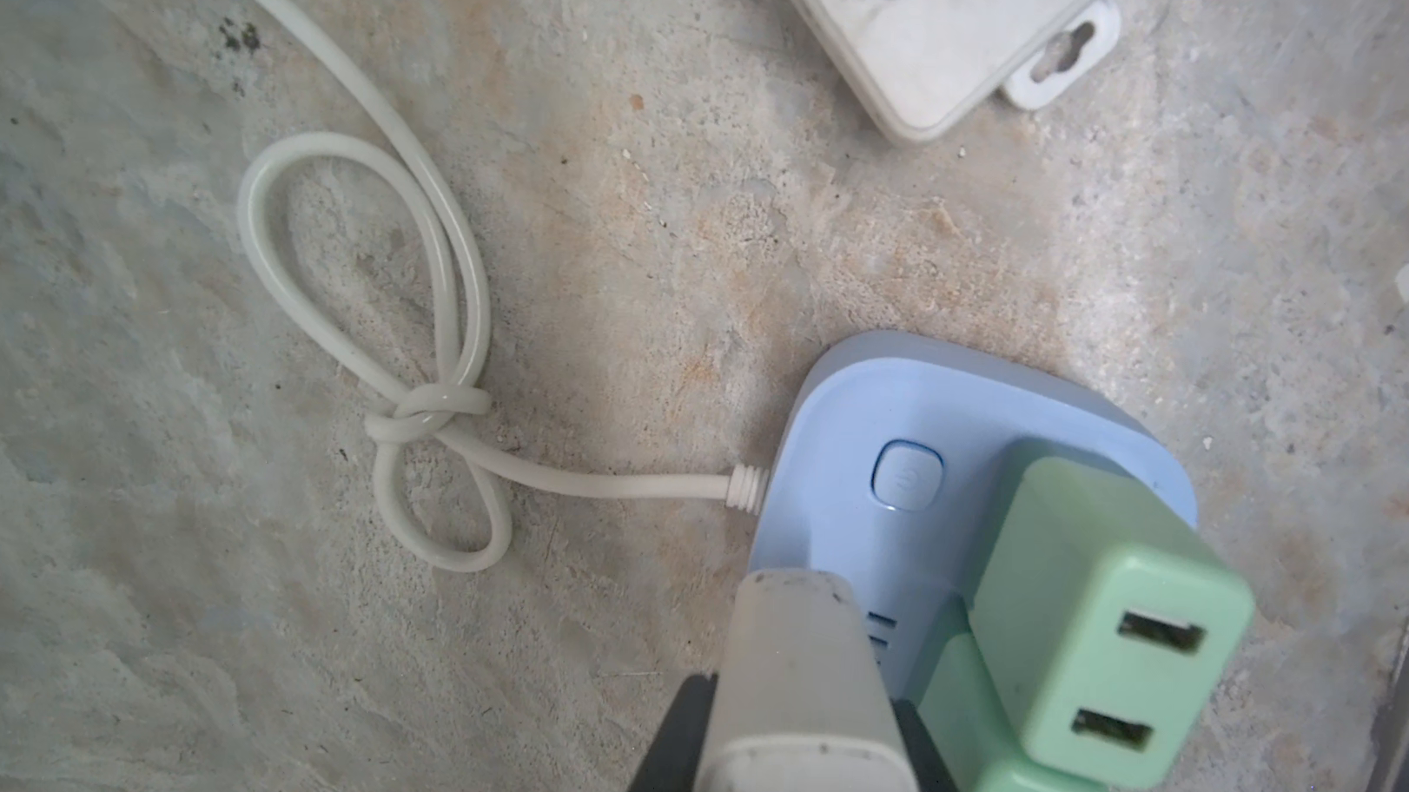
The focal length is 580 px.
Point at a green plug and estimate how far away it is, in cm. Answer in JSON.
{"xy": [1109, 614], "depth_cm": 8.8}
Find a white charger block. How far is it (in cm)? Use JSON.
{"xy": [808, 791], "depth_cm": 6.4}
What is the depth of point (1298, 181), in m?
0.136
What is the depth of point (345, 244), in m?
0.166
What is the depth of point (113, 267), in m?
0.176
